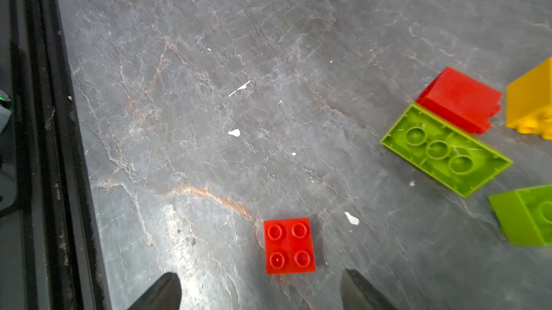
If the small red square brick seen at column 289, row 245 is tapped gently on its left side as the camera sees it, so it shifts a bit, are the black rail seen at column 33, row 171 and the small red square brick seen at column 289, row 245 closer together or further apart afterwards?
Further apart
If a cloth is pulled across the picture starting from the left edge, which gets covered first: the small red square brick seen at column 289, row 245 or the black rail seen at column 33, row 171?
The black rail
